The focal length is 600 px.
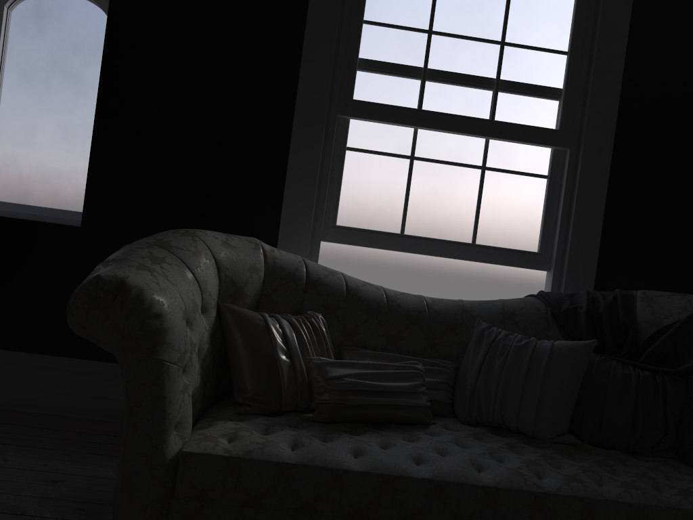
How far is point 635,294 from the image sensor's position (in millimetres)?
2913

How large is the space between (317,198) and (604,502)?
7.00 feet

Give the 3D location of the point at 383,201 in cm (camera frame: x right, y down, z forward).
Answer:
(22, -41, 351)

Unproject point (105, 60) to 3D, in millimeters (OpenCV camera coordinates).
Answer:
(-1379, -1208, 3430)

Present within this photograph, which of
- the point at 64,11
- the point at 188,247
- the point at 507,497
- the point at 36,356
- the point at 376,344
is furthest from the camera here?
the point at 64,11

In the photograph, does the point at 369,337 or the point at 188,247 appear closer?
the point at 188,247

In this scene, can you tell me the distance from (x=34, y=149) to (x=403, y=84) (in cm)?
231

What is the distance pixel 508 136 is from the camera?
346 cm

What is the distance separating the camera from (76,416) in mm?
3416

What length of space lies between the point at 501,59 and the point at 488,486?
8.19ft

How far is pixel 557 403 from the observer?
97.4 inches

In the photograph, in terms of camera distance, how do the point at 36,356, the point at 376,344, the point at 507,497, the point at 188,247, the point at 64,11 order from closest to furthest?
the point at 507,497
the point at 188,247
the point at 376,344
the point at 36,356
the point at 64,11

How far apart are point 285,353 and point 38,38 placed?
2.77 meters

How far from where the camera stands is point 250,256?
2.69 m

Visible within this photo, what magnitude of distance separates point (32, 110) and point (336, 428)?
9.54 feet

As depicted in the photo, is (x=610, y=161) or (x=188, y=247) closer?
(x=188, y=247)

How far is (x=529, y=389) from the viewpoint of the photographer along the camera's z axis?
98.2 inches

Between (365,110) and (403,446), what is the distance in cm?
201

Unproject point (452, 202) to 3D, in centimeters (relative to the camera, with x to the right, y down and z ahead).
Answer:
(62, -41, 353)

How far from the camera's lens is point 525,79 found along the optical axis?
3485 mm

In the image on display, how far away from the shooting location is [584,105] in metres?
3.50

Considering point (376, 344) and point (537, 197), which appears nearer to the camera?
point (376, 344)

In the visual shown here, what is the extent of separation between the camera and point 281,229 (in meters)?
3.37
